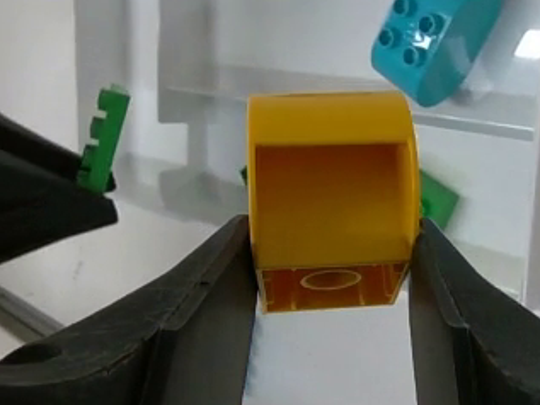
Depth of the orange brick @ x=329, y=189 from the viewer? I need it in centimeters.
13.2 cm
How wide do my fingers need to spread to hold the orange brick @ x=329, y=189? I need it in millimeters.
33 mm
